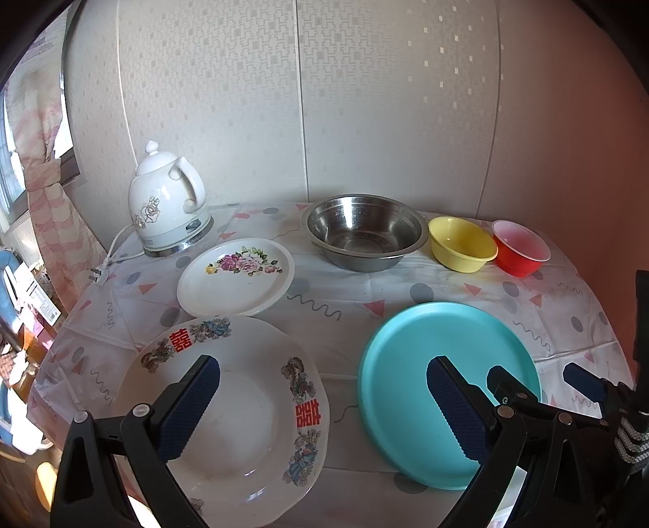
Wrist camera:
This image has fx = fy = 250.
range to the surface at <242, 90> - 33.5 cm
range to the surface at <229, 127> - 38.4 cm
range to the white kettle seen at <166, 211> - 33.5 cm
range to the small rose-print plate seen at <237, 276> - 32.6 cm
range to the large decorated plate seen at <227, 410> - 19.4 cm
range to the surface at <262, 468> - 15.5 cm
